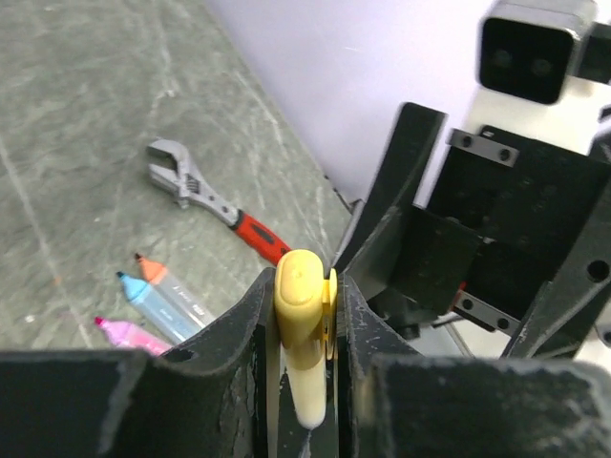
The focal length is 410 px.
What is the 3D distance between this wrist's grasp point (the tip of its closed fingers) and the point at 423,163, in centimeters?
8.6

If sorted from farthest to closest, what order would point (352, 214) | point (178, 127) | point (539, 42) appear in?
point (352, 214) → point (178, 127) → point (539, 42)

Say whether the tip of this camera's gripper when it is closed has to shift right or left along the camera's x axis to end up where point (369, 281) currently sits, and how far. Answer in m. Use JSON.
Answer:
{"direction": "right", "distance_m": 0.029}

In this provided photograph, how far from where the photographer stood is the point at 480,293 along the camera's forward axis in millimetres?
210

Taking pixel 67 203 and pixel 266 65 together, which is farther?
pixel 266 65

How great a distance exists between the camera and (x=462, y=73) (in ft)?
2.004

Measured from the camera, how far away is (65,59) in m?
0.401

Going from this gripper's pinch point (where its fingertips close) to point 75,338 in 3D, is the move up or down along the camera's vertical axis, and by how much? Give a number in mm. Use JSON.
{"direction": "down", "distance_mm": 64}

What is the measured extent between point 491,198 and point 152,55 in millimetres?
446

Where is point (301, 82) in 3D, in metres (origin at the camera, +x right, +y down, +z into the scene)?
(-0.006, -0.248, 0.701)

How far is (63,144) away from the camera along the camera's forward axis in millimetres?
368

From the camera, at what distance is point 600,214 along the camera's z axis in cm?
15.4

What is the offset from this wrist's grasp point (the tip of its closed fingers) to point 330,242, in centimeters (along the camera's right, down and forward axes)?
(3.9, 0.4, 50.7)

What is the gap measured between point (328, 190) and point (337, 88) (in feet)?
0.560

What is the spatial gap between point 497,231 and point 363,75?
1.738 feet

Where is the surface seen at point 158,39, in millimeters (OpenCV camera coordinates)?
(-179, -233, 516)

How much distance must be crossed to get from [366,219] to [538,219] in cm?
8.0

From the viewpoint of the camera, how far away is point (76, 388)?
34 mm

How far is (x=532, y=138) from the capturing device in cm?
18.1

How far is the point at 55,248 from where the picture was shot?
13.04 inches

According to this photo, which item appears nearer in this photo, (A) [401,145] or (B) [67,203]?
(A) [401,145]

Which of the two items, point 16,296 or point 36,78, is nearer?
point 16,296

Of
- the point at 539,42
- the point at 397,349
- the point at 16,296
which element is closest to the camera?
the point at 397,349

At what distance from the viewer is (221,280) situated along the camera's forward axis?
450 millimetres

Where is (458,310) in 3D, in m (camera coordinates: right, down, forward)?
(0.082, 0.043, 0.214)

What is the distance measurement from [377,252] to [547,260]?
0.079 m

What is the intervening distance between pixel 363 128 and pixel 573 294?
23.48 inches
